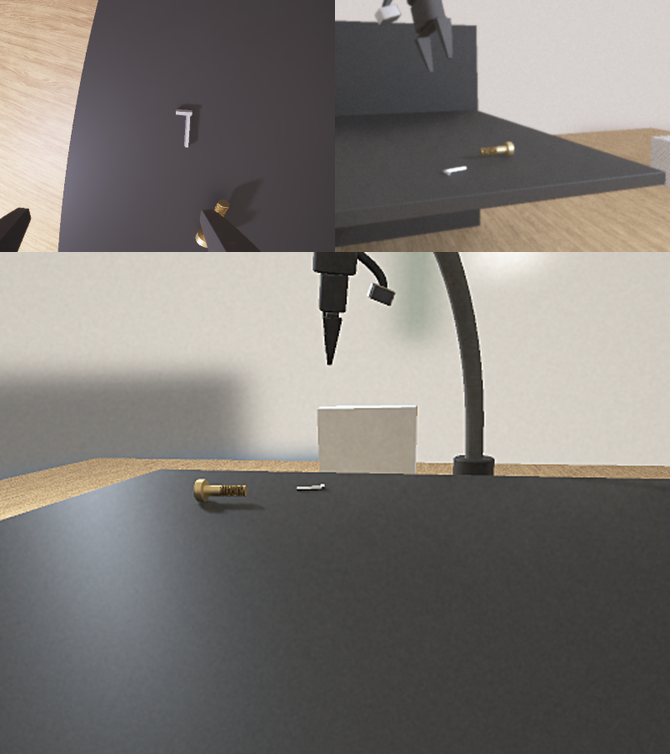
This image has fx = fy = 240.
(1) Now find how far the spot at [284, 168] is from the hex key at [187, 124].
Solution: 0.17 m.
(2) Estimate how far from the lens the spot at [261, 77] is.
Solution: 0.30 m.
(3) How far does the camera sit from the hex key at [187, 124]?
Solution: 0.33 m.
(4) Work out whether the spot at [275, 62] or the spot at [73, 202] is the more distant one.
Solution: The spot at [73, 202].
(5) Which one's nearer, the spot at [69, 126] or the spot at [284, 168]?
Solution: The spot at [284, 168].
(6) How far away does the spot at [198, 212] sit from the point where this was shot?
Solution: 0.39 m.
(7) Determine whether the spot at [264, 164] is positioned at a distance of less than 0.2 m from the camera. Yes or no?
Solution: No.
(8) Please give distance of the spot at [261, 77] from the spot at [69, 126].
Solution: 1.13 m.
